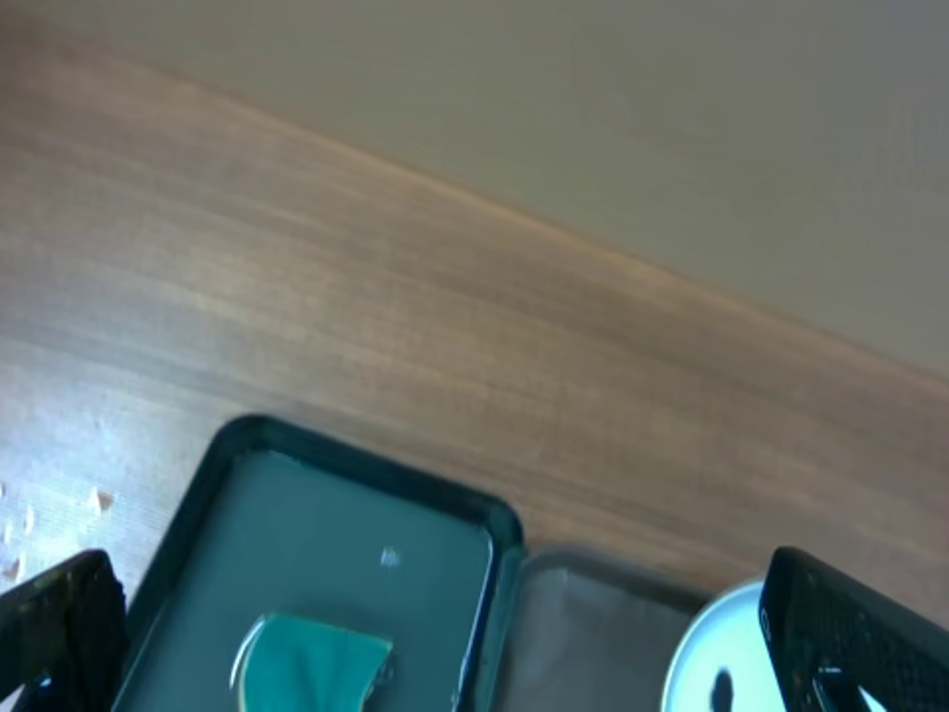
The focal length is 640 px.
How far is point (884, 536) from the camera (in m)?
0.471
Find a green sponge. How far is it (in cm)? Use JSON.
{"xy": [309, 665], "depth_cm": 32.6}
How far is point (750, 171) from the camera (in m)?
0.467
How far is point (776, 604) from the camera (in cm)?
9.1
